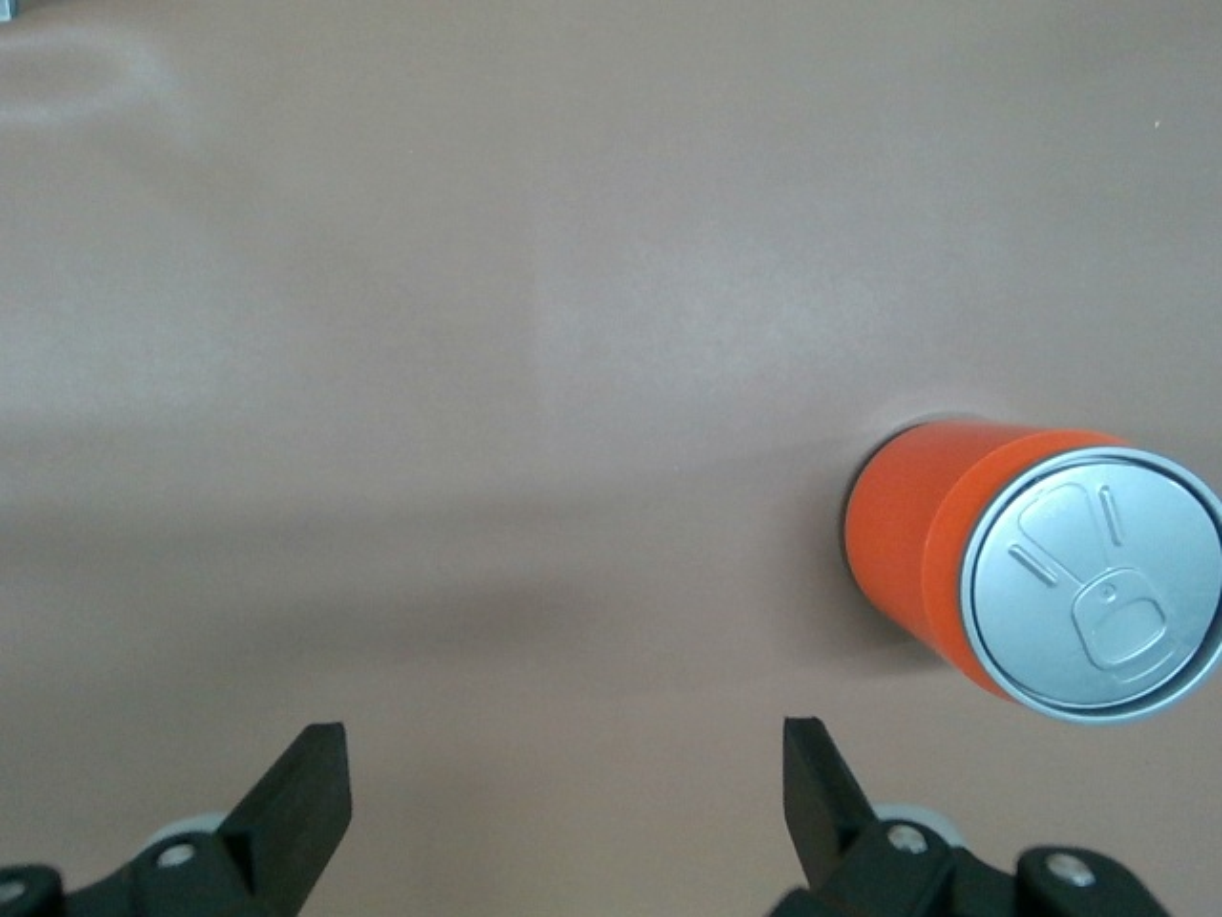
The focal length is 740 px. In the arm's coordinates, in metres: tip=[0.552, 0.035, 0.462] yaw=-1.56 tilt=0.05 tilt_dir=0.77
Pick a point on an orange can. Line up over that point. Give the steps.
Orange can: at (1051, 558)
Where the gripper would land: (617, 488)
Offset right in the picture ≈ 0.258 m
Offset up in the picture ≈ -0.022 m
Picture right, in the arm's axes = (cos(yaw), sin(yaw)) = (cos(-1.56), sin(-1.56)) = (0.011, -1.000)
Picture up, in the arm's axes = (-sin(yaw), cos(yaw)) = (1.000, 0.011)
Move = offset right × picture right + offset up × picture up = 0.258 × (0.011, -1.000) + (-0.022) × (1.000, 0.011) = (-0.019, -0.258) m
New position = tip + move = (0.552, 0.035) + (-0.019, -0.258) = (0.533, -0.223) m
Length of the move = √((-0.019)² + (-0.258)²) = 0.259 m
Lined up before moving (within 0.02 m)? 0.259 ≥ 0.02, so no
